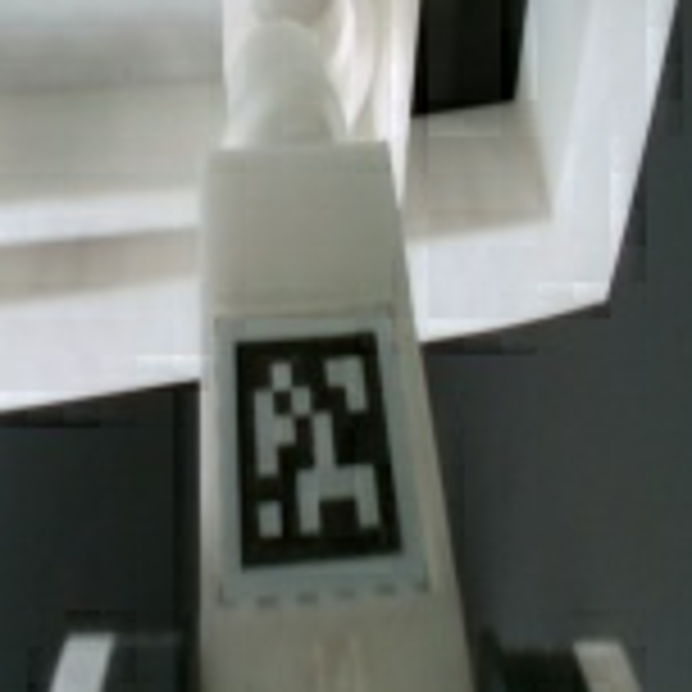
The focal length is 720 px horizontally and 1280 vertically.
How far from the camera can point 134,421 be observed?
0.233 meters

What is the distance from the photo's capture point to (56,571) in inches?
10.08

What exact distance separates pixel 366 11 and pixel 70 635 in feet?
0.631

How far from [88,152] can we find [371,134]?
0.068 m

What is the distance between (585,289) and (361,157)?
0.399 ft

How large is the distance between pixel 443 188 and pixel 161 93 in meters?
0.075

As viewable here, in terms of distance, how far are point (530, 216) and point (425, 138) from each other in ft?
0.099

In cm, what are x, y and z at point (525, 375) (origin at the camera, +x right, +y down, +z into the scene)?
(6.2, 0.6, 25.4)

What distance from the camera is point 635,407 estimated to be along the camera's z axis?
0.270m

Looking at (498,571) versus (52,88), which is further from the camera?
(498,571)

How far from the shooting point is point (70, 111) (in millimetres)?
173

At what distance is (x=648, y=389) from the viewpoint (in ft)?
0.876

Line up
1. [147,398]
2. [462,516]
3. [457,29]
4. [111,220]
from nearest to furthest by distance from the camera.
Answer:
[111,220]
[457,29]
[147,398]
[462,516]

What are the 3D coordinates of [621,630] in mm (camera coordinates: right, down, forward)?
(121, 70, 331)

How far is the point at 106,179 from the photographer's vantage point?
164 mm

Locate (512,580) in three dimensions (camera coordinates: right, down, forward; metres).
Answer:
(0.068, 0.054, 0.303)

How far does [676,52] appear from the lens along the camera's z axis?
21.0cm

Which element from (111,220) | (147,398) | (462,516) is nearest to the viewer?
(111,220)

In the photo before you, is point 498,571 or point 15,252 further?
point 498,571

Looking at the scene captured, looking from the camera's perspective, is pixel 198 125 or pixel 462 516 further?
pixel 462 516

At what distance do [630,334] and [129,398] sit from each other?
0.554 feet

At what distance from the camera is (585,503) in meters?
0.289

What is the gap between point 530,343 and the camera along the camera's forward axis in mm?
248
